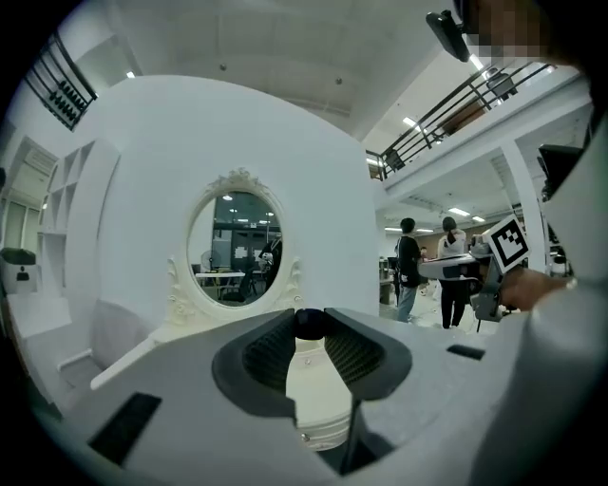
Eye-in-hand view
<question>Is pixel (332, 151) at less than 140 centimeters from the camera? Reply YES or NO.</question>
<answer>YES</answer>
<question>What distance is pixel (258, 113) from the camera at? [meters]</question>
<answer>The camera is 0.745 meters from pixel (258, 113).</answer>
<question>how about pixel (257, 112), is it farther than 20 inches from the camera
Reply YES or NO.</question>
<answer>YES</answer>
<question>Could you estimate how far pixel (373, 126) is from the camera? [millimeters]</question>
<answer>3149 millimeters, roughly.</answer>
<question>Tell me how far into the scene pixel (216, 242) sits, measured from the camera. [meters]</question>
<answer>Looks like 0.648 meters.</answer>
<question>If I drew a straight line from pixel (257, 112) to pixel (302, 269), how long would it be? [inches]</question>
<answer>They're about 41.4 inches apart.</answer>
